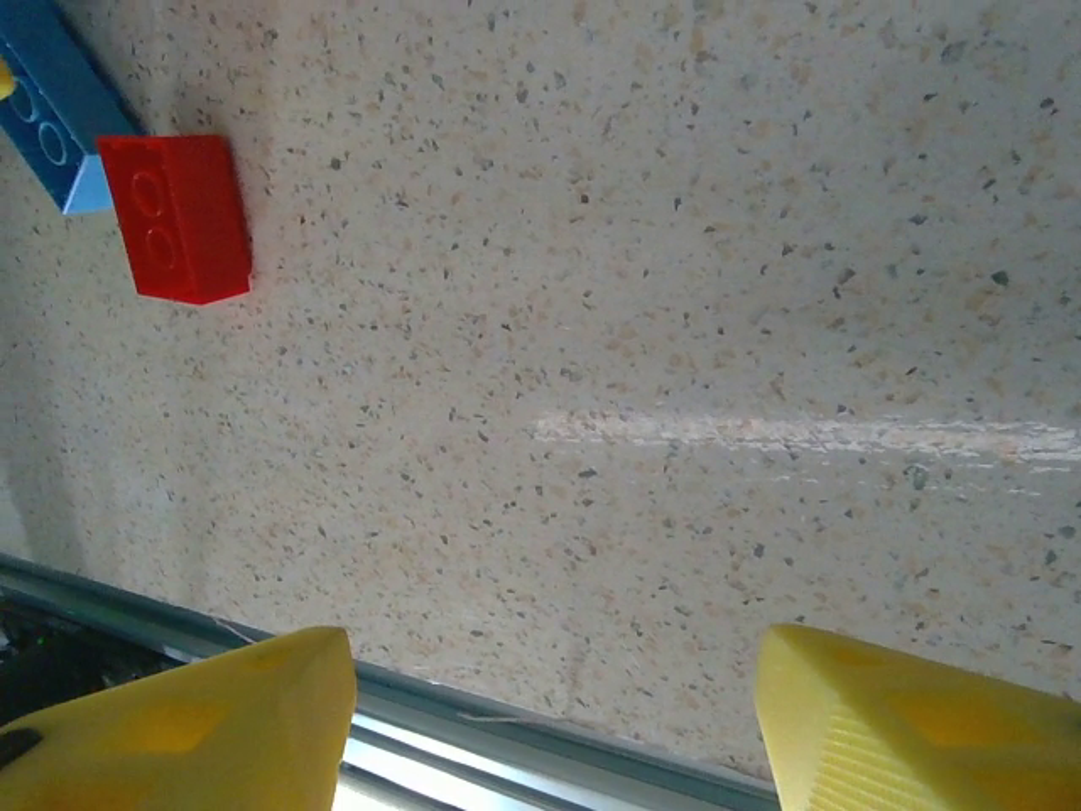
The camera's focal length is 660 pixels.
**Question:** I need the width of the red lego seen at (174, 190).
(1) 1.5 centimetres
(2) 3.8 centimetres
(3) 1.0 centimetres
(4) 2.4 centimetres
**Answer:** 2

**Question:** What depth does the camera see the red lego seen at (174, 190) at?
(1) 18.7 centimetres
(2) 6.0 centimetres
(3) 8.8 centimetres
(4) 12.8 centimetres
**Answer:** 1

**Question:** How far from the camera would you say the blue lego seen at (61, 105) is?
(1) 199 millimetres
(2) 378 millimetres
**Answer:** 1

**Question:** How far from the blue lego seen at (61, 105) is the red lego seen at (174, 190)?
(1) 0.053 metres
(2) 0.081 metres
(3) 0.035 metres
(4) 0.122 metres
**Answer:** 1

